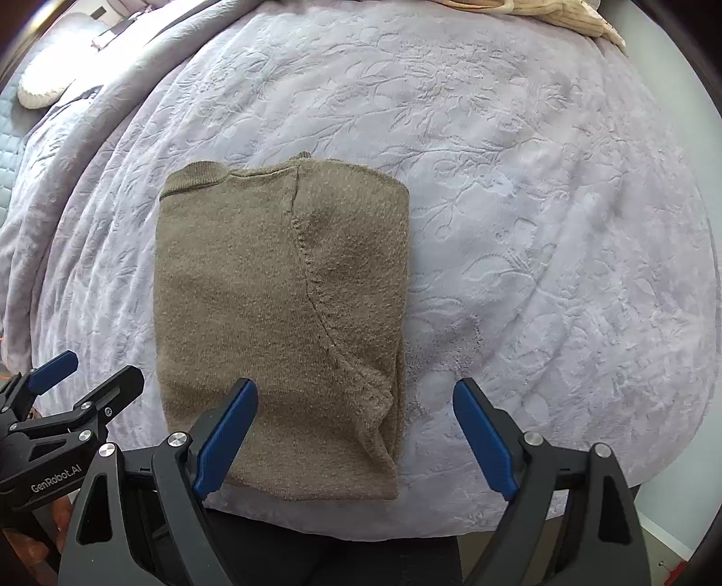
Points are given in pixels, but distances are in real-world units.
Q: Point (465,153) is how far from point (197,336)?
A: 0.282 meters
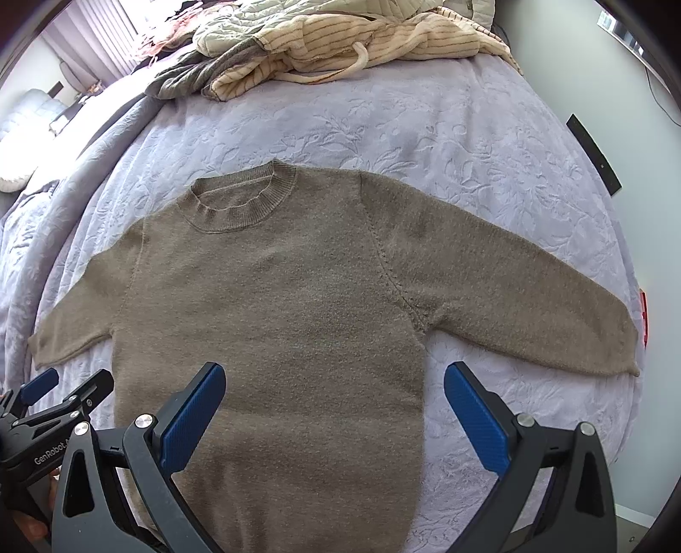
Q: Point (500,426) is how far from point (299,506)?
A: 0.233 meters
